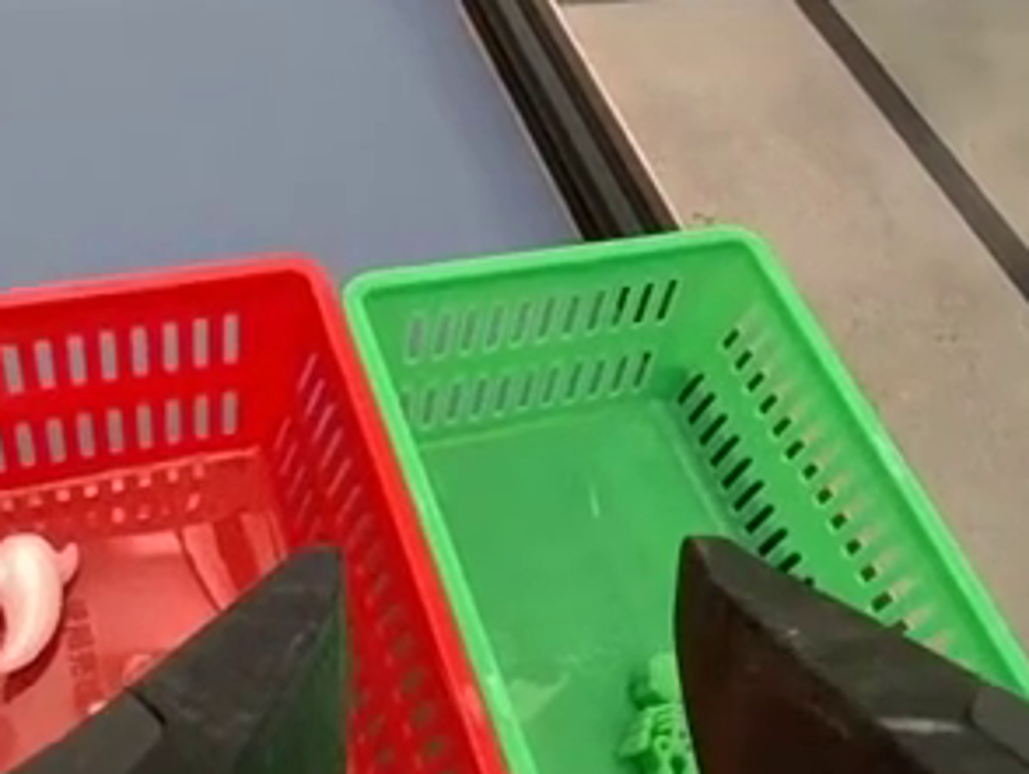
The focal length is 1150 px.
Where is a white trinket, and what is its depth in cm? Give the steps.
Pixel: (15, 604)
Opposite edges: (14, 538), (46, 645)
Size in the image = sqrt((46 - 14)^2 + (645 - 538)^2) = 112 px
Real size: about 2.5 cm
Distance = focal length * real size / size in the image = 1150 * 2.5 / 112 = 25.7 cm
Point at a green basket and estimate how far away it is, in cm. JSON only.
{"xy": [754, 348], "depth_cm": 29.2}
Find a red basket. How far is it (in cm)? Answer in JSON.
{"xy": [159, 390], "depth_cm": 27.0}
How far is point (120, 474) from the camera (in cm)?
28.3
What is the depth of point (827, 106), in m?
1.826
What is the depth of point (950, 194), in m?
1.751
